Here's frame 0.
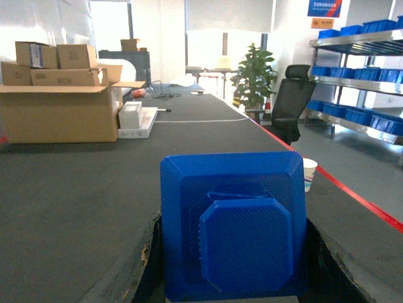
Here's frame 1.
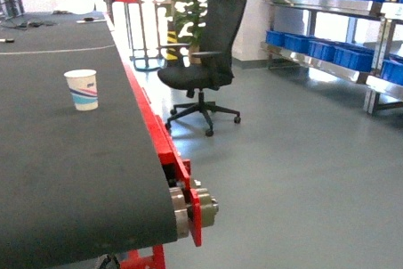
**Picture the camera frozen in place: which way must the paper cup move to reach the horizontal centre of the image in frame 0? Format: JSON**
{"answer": "left"}

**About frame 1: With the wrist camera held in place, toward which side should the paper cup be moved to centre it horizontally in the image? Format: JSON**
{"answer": "right"}

